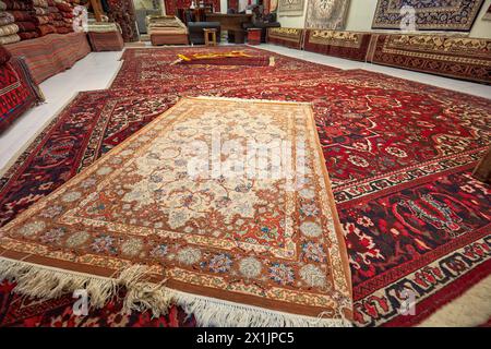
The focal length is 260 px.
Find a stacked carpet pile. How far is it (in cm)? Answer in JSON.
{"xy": [51, 52], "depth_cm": 437.7}
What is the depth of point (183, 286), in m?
1.80
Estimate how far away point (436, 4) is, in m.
4.58
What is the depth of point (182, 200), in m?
2.13
